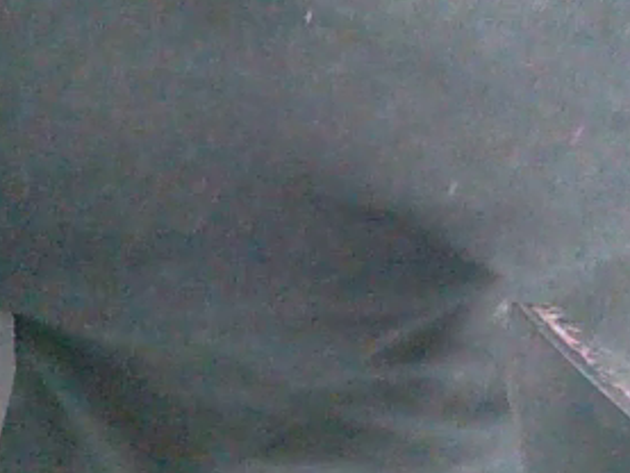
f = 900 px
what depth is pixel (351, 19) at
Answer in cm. 13.5 cm
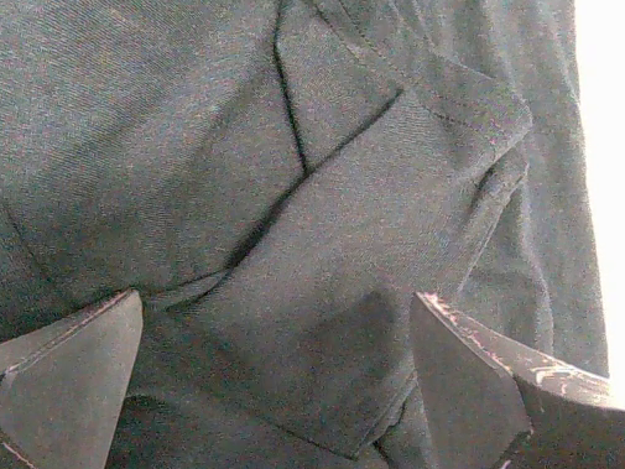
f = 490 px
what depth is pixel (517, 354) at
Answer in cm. 9.5 cm
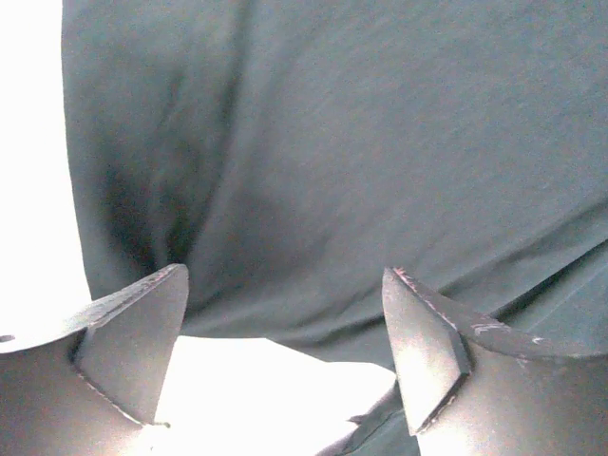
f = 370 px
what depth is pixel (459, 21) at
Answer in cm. 21.0 cm
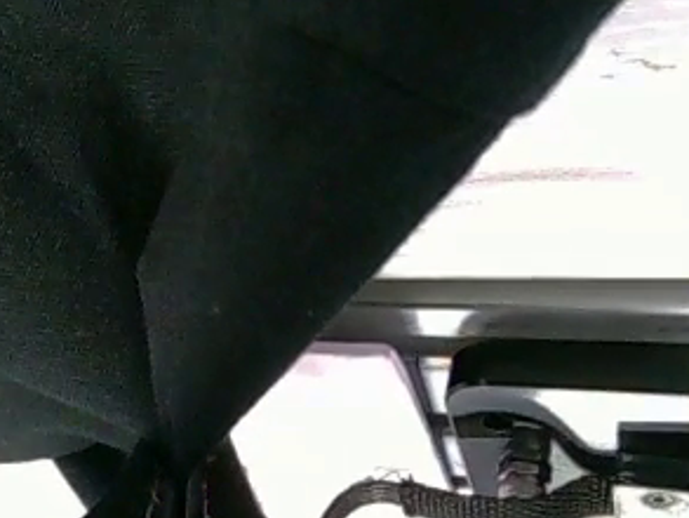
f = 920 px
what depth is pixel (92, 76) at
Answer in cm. 13.8 cm
